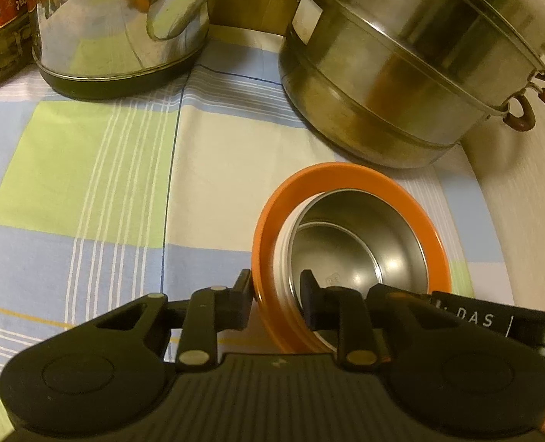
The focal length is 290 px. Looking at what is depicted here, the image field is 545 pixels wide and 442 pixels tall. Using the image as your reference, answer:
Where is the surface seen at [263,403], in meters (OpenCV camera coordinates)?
(-0.002, 0.036, 0.048)

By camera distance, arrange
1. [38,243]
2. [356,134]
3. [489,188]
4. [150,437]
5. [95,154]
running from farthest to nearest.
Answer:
[489,188] → [356,134] → [95,154] → [38,243] → [150,437]

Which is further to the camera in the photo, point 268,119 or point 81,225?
point 268,119

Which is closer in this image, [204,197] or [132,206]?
[132,206]

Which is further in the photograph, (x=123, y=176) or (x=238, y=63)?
(x=238, y=63)

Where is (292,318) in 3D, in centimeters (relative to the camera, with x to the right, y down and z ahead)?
(1.0, 4.9, 13.7)

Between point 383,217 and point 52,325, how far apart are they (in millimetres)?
263

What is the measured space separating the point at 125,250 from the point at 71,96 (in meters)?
0.192

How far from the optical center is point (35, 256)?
0.172 meters

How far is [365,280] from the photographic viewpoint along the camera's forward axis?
0.209 meters

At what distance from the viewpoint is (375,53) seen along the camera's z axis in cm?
19.2

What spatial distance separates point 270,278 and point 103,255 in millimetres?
140

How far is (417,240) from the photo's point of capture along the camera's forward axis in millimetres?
189

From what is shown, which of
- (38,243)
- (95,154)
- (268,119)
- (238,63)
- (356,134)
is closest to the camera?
(38,243)

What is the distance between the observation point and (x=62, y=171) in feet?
0.683

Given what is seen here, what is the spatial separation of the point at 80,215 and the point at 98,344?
0.185m

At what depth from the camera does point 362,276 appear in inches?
8.26

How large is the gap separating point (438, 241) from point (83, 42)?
1.155 feet

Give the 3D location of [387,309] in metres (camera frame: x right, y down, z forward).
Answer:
(0.039, 0.031, 0.089)

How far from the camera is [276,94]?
1.064 ft

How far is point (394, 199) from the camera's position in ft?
0.645

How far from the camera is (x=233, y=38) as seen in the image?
354mm

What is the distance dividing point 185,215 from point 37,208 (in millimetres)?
139
